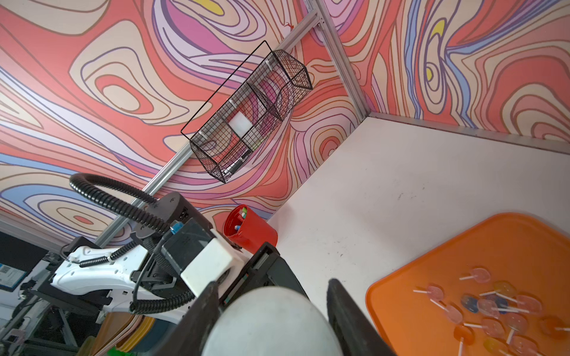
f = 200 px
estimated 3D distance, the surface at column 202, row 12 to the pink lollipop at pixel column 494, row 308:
0.825 m
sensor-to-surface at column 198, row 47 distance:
0.561 m
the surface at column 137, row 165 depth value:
0.618 m
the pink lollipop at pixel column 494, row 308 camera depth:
0.295 m
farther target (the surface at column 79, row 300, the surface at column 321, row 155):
The surface at column 321, row 155
